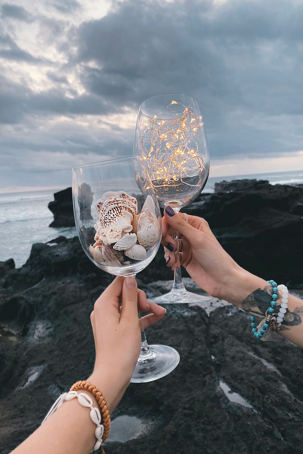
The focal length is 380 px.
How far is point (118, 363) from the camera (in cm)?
31.1
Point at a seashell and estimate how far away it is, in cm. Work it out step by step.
Position in the image: (114, 215)
Opposite edges: (104, 240), (124, 192)
Size in the image = √((124 − 104)² + (240 − 192)²) = 52 px
Physical size ≈ 4.7 cm
Depth = focal length × physical size / size in the image = 380 × 4.7 / 52 = 34.3 cm
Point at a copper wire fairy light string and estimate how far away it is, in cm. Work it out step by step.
Position in the image: (171, 147)
Opposite edges: (167, 186), (175, 101)
Size in the image = √((175 − 167)² + (186 − 101)²) = 85 px
Physical size ≈ 10.1 cm
Depth = focal length × physical size / size in the image = 380 × 10.1 / 85 = 45.2 cm
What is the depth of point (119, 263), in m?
0.353
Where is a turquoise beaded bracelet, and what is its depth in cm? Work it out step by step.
Position in the image: (268, 316)
Opposite edges: (261, 338), (276, 282)
Size in the image = √((276 − 261)² + (338 − 282)²) = 58 px
Physical size ≈ 6.5 cm
Depth = focal length × physical size / size in the image = 380 × 6.5 / 58 = 42.6 cm
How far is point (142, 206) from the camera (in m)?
0.360
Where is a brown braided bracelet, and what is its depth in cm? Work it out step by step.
Position in the image: (100, 403)
Opposite edges: (84, 380), (103, 453)
Size in the image = √((103 − 84)² + (453 − 380)²) = 75 px
Physical size ≈ 5.8 cm
Depth = focal length × physical size / size in the image = 380 × 5.8 / 75 = 29.4 cm
